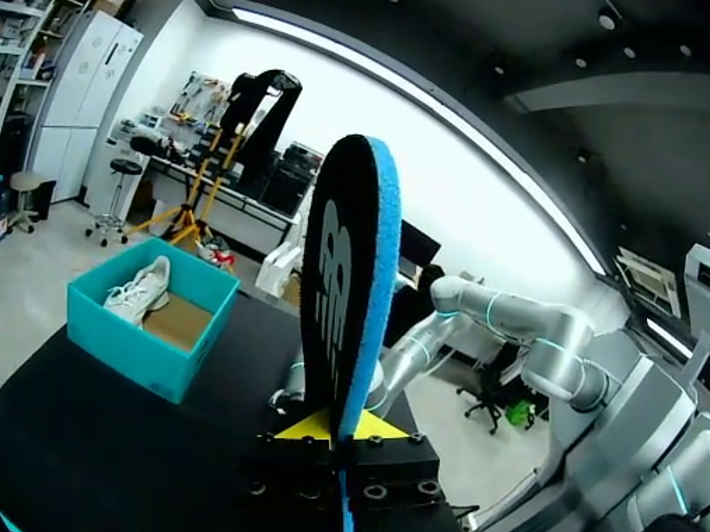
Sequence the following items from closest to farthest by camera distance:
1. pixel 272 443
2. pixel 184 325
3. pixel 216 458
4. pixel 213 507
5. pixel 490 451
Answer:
pixel 272 443 → pixel 213 507 → pixel 216 458 → pixel 184 325 → pixel 490 451

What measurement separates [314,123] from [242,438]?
9.936ft

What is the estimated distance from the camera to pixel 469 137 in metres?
2.966

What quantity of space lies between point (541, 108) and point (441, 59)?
1103mm

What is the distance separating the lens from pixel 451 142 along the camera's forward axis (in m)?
3.087

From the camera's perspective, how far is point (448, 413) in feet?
8.202

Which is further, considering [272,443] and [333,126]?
[333,126]

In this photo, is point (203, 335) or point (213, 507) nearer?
point (213, 507)

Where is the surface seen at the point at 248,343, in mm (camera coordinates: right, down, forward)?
(-296, 213, 765)

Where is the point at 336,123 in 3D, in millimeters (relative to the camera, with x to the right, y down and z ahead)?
(-179, -1519, 2894)

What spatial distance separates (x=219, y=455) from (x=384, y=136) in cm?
316.6

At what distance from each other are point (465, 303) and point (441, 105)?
8.440 feet

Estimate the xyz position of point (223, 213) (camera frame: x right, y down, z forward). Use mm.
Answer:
(-1462, -614, 3056)

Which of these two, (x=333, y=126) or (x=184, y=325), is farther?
(x=333, y=126)

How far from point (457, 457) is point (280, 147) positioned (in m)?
3.357

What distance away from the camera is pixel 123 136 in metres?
2.175

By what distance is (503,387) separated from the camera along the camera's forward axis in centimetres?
248.3

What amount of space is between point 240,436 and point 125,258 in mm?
500

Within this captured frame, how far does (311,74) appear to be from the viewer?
2713 mm

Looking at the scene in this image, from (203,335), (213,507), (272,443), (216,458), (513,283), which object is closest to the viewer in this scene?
(272,443)

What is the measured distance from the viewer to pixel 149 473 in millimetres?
292

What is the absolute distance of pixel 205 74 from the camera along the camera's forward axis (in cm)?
253.4

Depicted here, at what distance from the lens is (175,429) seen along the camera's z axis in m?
0.403
